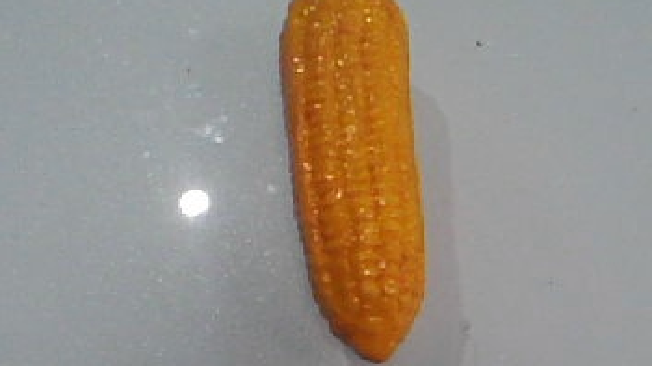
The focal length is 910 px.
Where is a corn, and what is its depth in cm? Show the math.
Position in the image: (344, 43)
Edge pixels: (294, 177), (416, 167)
Apparent size = sqrt((416 - 294)^2 + (177 - 167)^2) = 122 px
Actual size ≈ 3.9 cm
Distance = focal length * actual size / apparent size = 910 * 3.9 / 122 = 29.1 cm
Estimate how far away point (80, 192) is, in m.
0.33
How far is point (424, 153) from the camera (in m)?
0.33
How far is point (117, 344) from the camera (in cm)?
30.5
